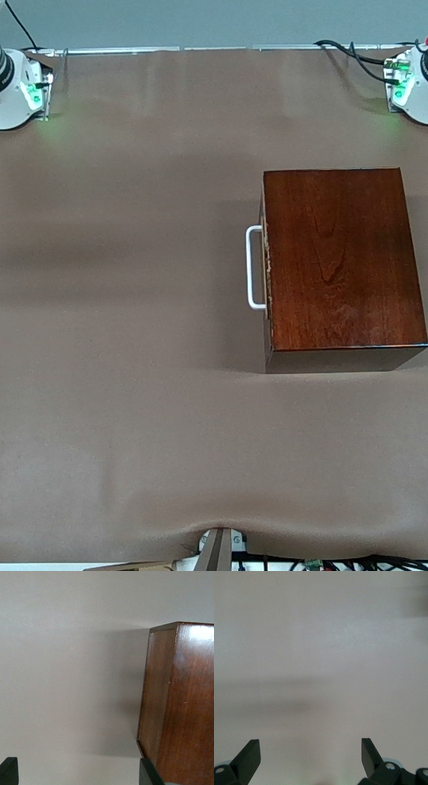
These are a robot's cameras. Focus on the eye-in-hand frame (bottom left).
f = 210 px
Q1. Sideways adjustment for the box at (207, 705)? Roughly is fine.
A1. 24 centimeters to the right

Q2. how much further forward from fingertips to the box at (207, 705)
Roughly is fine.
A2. about 25 centimeters

